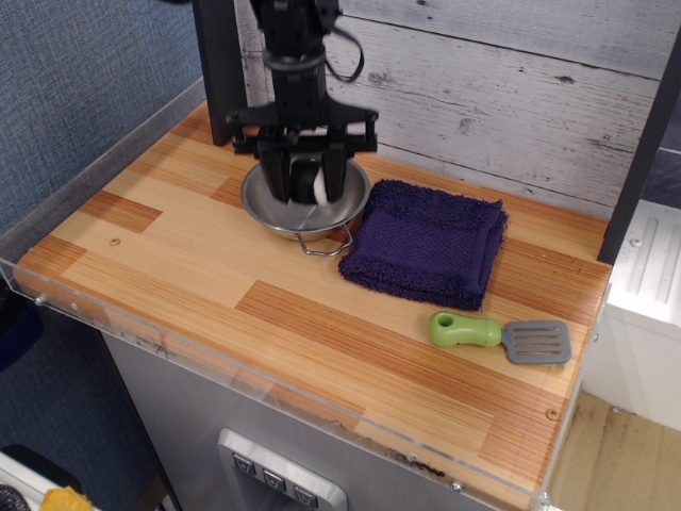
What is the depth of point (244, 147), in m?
0.450
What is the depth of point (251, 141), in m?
0.448
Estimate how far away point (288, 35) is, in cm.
38.6
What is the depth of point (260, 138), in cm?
44.2
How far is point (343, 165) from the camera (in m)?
0.444
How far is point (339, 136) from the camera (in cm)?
43.8
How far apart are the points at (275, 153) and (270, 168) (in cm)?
1.3
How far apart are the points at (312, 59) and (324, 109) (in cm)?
4.9
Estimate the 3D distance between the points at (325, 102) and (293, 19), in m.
0.076
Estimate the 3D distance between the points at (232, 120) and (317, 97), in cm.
6.2
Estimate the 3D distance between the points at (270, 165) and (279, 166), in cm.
0.6
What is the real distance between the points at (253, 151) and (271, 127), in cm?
2.2
